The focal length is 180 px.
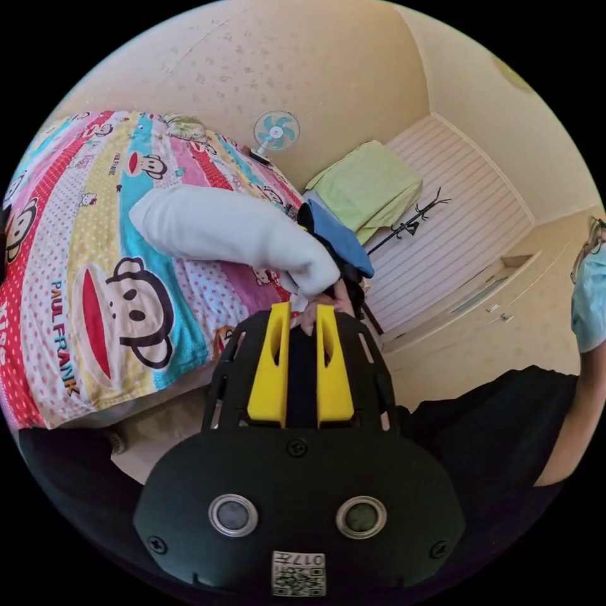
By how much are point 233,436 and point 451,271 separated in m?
2.805

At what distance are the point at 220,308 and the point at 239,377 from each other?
268mm

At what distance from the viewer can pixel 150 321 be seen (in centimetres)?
20.2

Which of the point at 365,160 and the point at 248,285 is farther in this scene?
the point at 365,160

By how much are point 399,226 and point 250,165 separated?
192.0cm

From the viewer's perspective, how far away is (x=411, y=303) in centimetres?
231.3

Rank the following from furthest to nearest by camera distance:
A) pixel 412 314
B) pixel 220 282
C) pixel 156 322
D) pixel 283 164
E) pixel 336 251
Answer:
pixel 412 314 → pixel 283 164 → pixel 336 251 → pixel 220 282 → pixel 156 322

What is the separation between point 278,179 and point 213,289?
126.3 centimetres

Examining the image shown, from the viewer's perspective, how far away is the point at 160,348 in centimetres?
20.1

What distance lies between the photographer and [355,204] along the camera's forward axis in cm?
189.6

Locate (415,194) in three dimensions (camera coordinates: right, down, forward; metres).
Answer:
(1.367, -1.440, 1.706)

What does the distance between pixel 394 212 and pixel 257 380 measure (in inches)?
96.28

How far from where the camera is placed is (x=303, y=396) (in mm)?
373

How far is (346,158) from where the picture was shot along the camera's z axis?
1799 millimetres

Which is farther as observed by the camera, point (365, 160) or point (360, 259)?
point (365, 160)

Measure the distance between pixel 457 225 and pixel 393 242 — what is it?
0.970 metres

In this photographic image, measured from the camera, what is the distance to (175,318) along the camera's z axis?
0.235 meters

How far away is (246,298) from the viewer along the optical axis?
1.176ft

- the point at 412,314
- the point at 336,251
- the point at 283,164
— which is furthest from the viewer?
the point at 412,314

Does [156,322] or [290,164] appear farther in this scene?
[290,164]

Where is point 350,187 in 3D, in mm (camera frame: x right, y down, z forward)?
(548, -1504, 1874)

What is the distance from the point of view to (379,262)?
7.748 ft

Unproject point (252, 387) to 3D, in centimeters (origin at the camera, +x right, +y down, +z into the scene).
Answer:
(-2.3, 3.3, 7.0)
